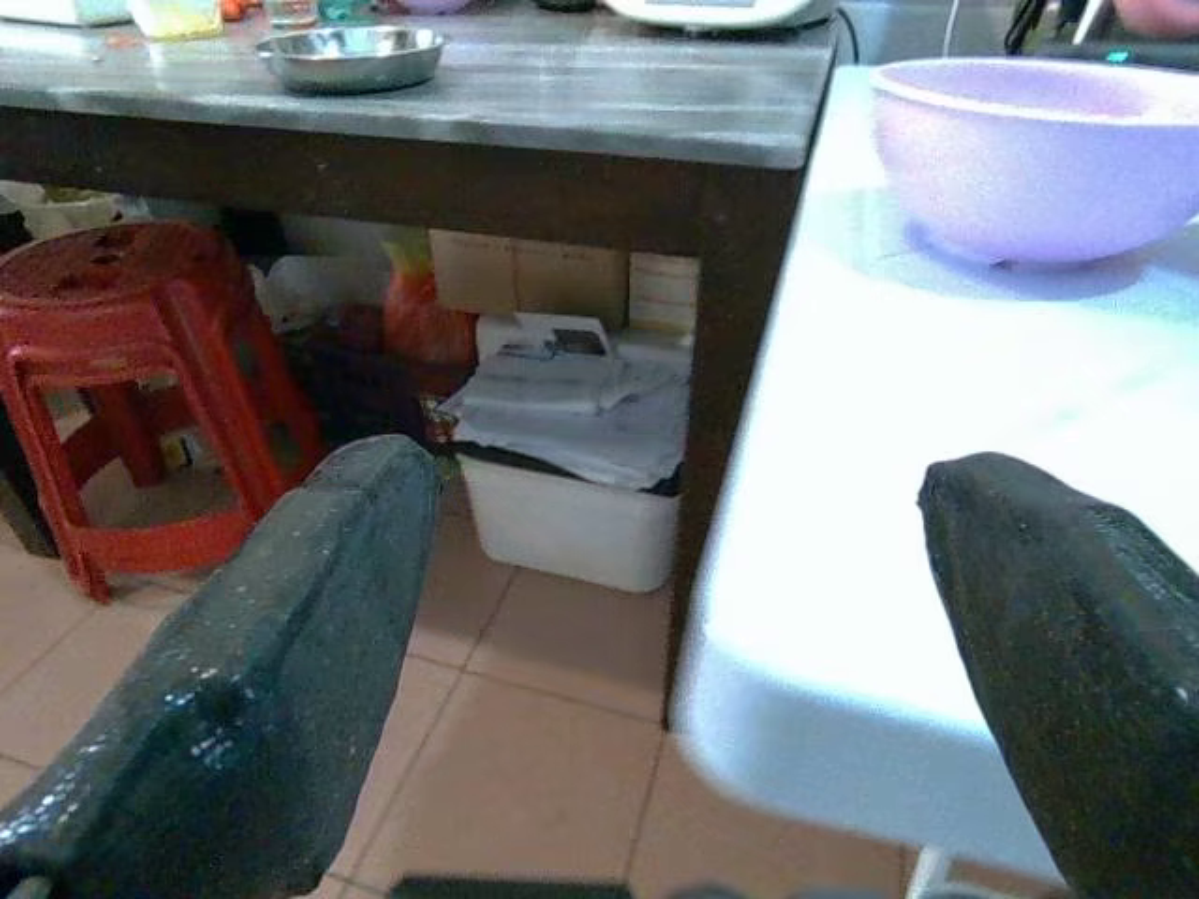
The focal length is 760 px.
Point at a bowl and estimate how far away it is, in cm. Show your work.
Location: (302, 70)
Edge pixels: (265, 59), (437, 59)
Apparent span = 437 - 265 = 172 px
Real span ~ 13.3 cm
Distance from the camera = focal length * real span / apparent span = 760 * 13.3 / 172 = 58.8 cm
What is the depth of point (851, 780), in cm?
14.2
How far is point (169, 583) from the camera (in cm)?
114.9
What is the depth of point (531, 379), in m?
1.099
